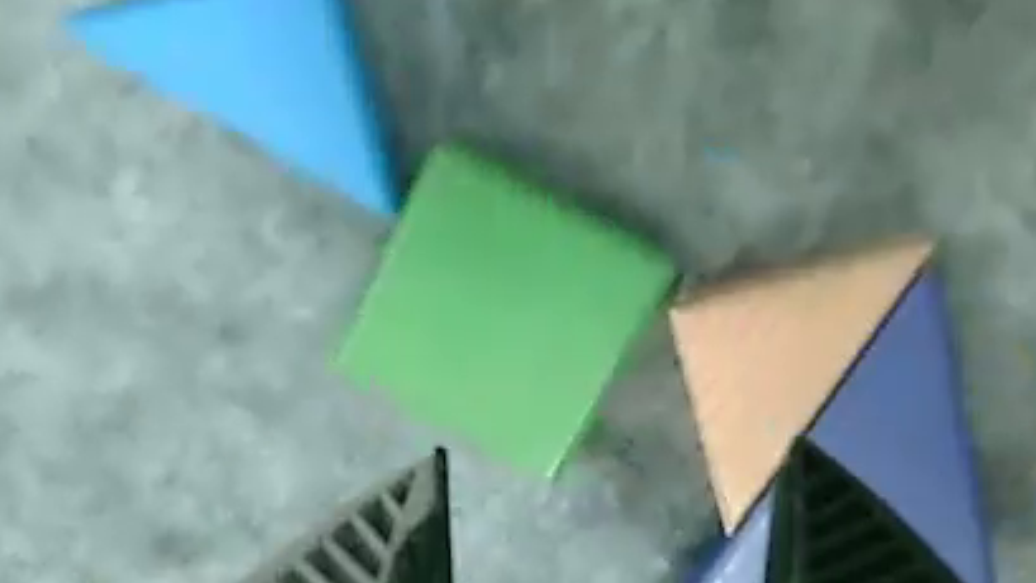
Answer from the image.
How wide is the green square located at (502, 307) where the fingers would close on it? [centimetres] ~3.3 centimetres
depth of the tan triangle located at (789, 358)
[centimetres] ~14.6 centimetres
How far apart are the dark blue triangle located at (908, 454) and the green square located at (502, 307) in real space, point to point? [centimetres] ~5.6 centimetres
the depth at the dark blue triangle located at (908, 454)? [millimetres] ~150 millimetres
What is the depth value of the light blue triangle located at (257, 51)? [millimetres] ~137 millimetres
